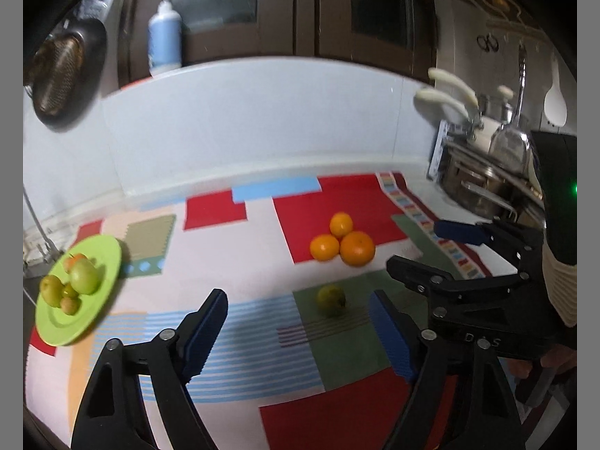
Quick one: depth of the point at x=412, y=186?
The camera is 43.0 cm from the point at x=412, y=186.
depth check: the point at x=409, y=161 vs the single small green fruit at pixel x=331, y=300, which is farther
The point at x=409, y=161 lies farther out.
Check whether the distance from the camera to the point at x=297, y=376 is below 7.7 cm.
No.
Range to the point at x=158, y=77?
21.8 cm or so.
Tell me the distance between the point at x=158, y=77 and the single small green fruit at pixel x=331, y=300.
approx 41.2 cm
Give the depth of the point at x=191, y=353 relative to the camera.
Close to 6.5 cm.
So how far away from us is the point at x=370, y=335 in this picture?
About 17.8 cm.
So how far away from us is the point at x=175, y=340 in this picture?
6.7 cm from the camera.
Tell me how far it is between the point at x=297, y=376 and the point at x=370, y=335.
Just about 7.9 cm.
